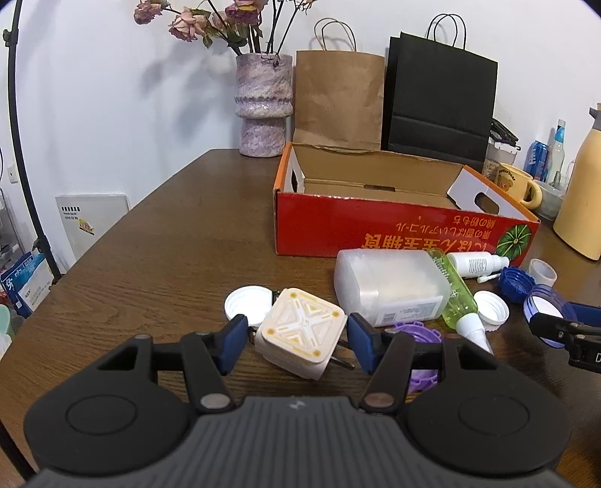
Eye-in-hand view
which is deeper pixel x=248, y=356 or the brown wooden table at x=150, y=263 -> The brown wooden table at x=150, y=263
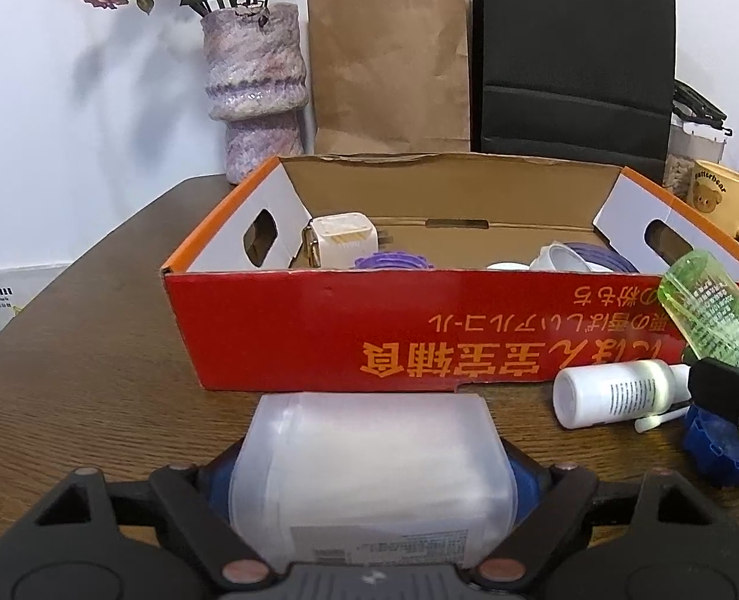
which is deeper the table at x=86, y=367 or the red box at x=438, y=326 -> The table
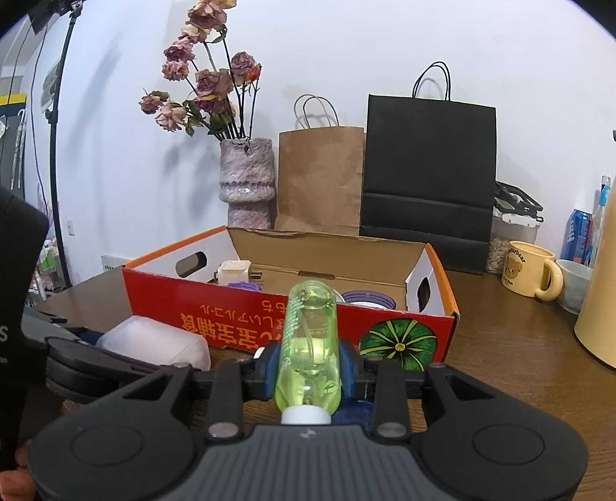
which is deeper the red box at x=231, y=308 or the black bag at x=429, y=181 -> The black bag
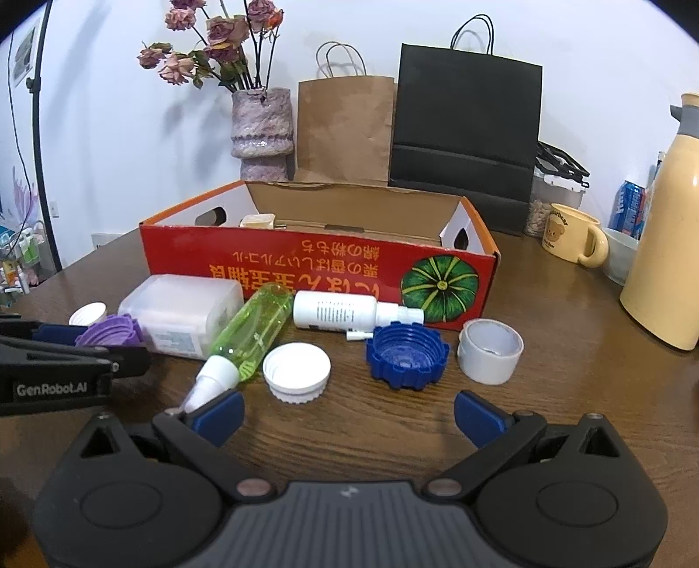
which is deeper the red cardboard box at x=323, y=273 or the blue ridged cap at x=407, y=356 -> The red cardboard box
